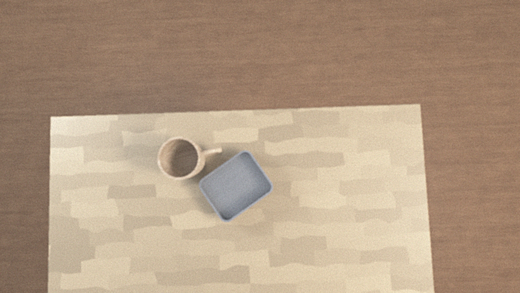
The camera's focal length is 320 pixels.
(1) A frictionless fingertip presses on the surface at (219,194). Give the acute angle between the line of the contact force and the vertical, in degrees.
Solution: 0 degrees
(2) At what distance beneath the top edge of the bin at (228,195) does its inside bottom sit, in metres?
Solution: 0.029 metres
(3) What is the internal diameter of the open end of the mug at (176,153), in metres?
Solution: 0.068 metres
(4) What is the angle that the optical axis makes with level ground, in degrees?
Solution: 86 degrees
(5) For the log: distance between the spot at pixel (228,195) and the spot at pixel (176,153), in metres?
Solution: 0.135 metres
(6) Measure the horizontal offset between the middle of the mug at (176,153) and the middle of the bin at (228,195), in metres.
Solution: 0.110 metres
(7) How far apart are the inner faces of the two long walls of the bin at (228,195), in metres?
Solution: 0.090 metres
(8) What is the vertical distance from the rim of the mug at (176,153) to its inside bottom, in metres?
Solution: 0.077 metres
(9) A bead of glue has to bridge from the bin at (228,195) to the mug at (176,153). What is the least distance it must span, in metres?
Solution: 0.014 metres
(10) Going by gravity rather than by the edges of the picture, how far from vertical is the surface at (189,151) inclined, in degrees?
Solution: 90 degrees
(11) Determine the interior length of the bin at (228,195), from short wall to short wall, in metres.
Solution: 0.112 metres
